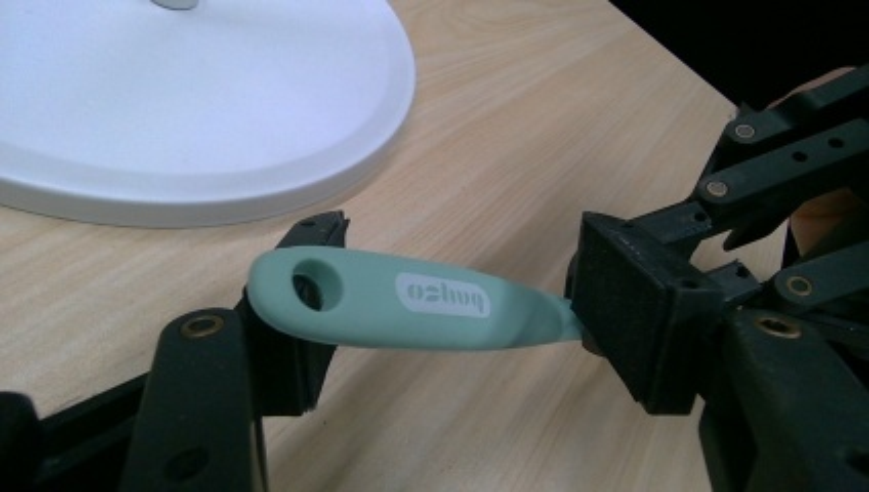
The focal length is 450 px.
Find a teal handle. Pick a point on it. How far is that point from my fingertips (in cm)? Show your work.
Where the fingertips would meet: pixel (474, 254), depth ≈ 11.2 cm
Teal handle: pixel (390, 302), depth ≈ 7.6 cm
Ahead = object depth − fingertip depth = 7.6 − 11.2 = -3.6 cm
Right of the fingertips ≈ -1.7 cm
Down from the fingertips ≈ 0.8 cm
Distance = √(ahead² + right² + down²) = √((-3.6)² + (-1.7)² + 0.8²) = 4.1 cm
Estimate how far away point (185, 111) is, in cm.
15.0
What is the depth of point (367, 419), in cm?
13.0
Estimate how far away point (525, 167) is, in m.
0.228
